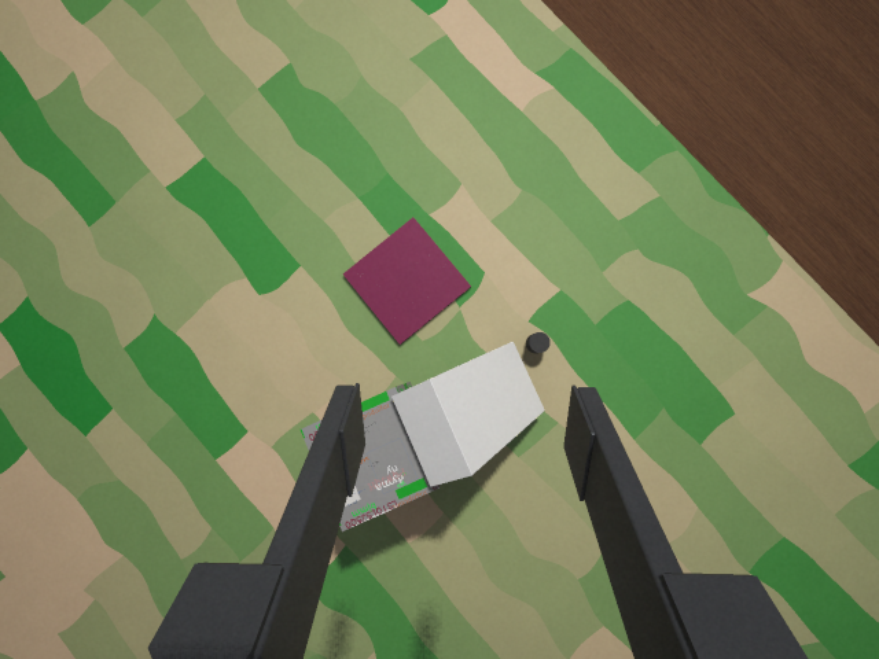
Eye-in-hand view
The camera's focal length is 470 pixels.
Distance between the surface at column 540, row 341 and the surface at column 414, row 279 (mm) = 136
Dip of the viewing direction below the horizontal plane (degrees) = 85
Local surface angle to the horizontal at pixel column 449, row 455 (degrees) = 33
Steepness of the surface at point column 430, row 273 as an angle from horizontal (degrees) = 0
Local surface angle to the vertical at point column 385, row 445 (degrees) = 90
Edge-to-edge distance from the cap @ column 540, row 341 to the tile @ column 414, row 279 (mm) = 75
